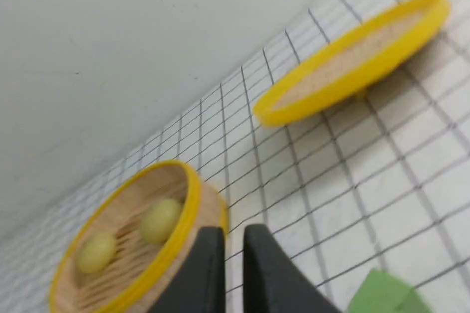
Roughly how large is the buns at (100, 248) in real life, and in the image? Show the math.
Physical size ≈ 5.7 cm
Edge pixels: (79, 270), (113, 236)
Apparent size = sqrt((113 - 79)^2 + (270 - 236)^2) = 48 px
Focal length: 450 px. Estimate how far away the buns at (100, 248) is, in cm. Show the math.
Distance = focal length * physical size / apparent size = 450 * 5.7 / 48 = 53.4 cm
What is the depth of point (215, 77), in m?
0.821
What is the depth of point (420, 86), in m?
0.431
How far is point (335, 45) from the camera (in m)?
0.524
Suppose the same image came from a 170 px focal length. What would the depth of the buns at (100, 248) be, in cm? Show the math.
Distance = focal length * physical size / apparent size = 170 * 5.7 / 48 = 20.2 cm
